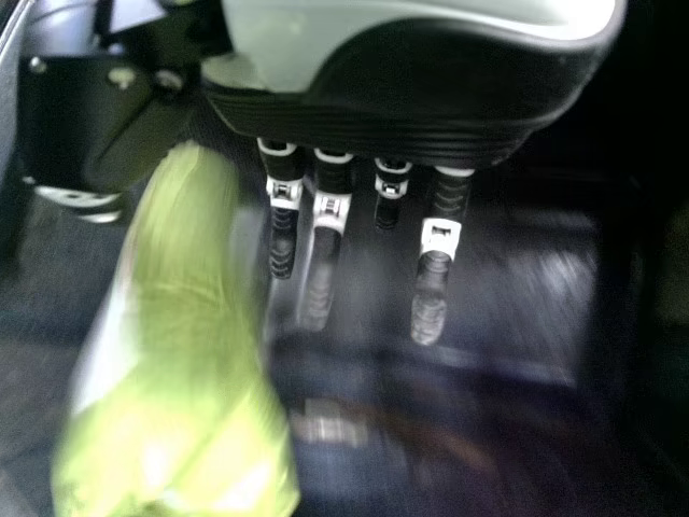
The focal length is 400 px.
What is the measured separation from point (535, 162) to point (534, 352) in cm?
14.5

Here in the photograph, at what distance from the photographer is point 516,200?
1.013 feet

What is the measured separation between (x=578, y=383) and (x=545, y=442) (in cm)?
8.0

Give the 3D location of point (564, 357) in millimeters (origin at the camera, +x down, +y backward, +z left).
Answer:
(80, -282, -145)

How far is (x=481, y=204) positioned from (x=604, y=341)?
0.477ft

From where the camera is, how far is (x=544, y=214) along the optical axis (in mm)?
301

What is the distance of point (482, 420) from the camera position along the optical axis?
24.6cm

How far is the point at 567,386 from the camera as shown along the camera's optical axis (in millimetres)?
272

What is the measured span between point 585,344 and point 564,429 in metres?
0.075

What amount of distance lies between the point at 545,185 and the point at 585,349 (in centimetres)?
12.9

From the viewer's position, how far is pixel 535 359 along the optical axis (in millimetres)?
290

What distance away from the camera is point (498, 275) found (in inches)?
12.34

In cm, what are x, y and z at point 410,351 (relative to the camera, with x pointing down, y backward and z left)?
(8.4, -33.3, -3.0)

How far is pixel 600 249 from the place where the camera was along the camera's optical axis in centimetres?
28.0

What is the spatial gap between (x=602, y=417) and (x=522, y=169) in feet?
0.615

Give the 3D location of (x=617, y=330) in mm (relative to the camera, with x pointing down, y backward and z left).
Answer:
(56, -255, -174)

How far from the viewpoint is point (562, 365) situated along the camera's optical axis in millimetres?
281

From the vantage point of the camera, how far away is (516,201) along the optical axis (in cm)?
30.9
